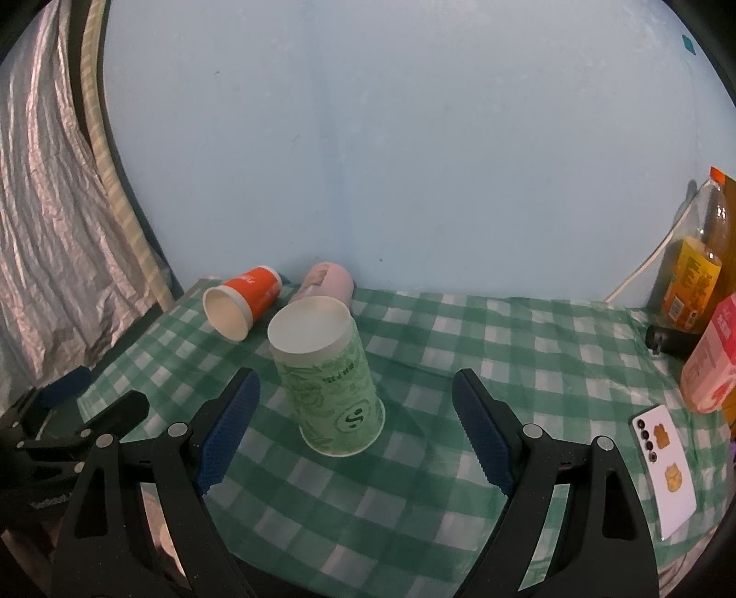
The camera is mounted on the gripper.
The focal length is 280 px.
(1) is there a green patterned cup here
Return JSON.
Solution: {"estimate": true}
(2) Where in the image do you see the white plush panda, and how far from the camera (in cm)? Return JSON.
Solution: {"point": null, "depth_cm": null}
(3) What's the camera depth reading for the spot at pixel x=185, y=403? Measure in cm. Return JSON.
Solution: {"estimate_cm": 29.3}
